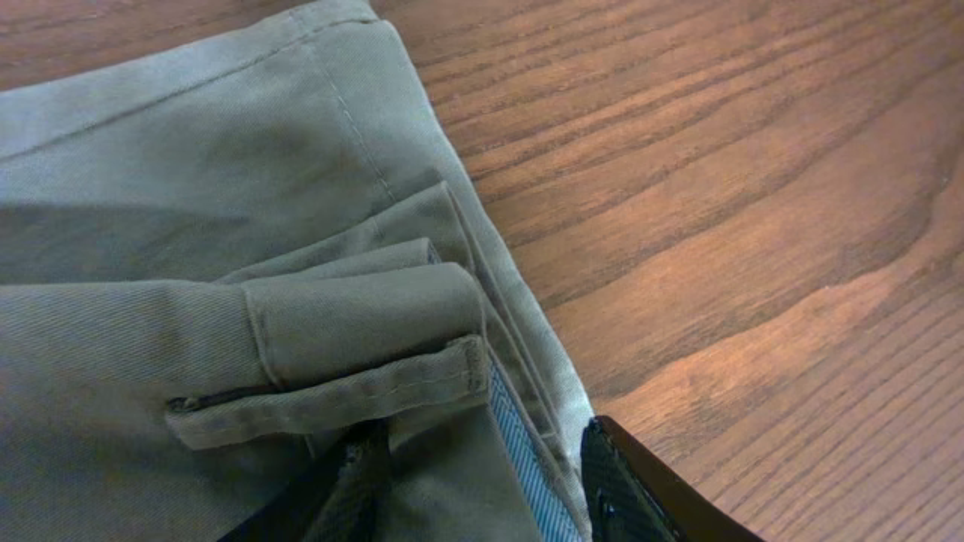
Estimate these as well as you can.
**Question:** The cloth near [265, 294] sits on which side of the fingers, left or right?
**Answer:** Left.

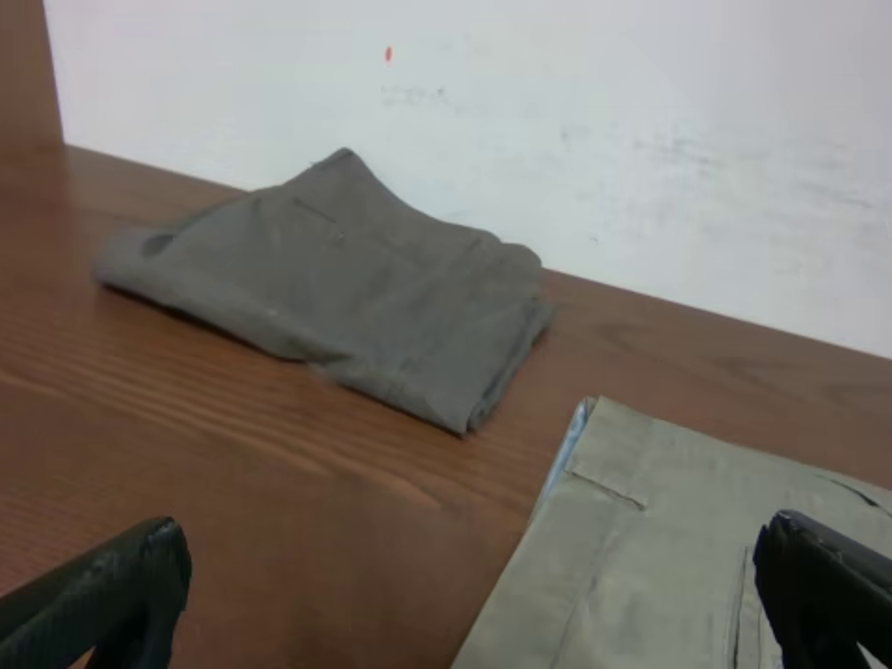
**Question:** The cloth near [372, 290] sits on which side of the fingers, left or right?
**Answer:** Left.

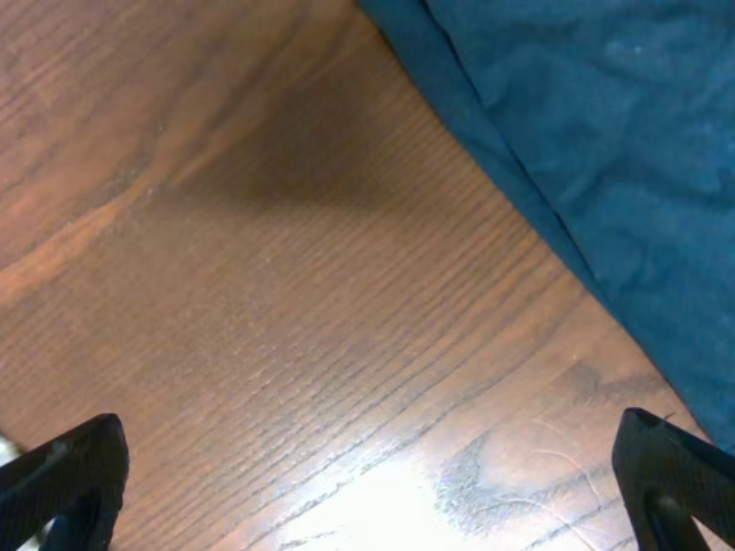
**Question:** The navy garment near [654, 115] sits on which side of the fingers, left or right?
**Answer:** Right.

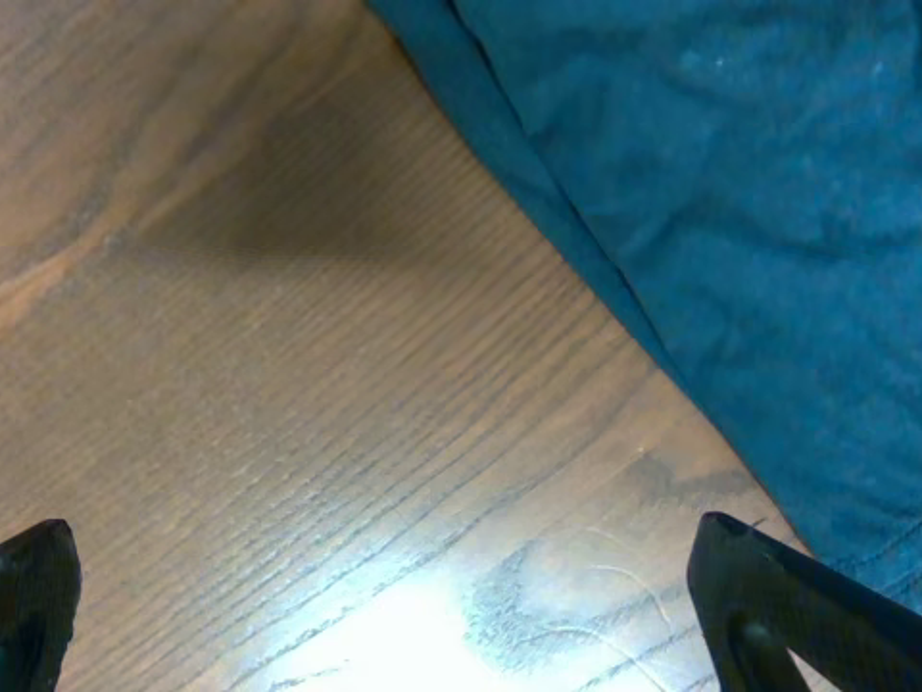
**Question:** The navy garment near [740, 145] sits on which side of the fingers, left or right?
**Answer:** Right.

